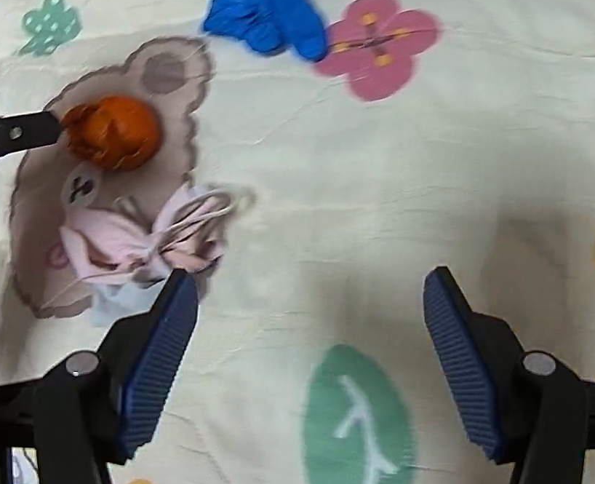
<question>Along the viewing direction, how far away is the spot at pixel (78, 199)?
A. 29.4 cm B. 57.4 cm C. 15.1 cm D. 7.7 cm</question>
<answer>A. 29.4 cm</answer>
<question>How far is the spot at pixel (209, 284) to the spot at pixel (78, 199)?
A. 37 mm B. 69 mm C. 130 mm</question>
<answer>C. 130 mm</answer>
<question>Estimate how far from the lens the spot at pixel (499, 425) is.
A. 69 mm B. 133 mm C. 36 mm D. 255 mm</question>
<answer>A. 69 mm</answer>
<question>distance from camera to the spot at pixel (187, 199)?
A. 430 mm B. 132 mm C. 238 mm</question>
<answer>C. 238 mm</answer>
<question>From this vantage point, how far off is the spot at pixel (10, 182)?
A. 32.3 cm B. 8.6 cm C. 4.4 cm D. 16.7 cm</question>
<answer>A. 32.3 cm</answer>
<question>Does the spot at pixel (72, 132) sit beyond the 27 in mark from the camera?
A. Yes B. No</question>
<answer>B. No</answer>
